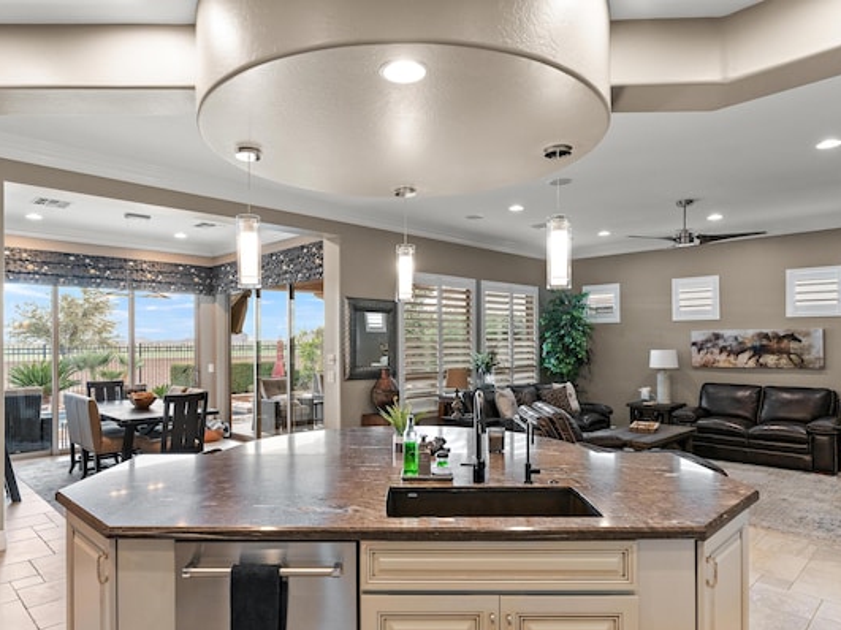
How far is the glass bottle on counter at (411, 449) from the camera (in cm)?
240.0
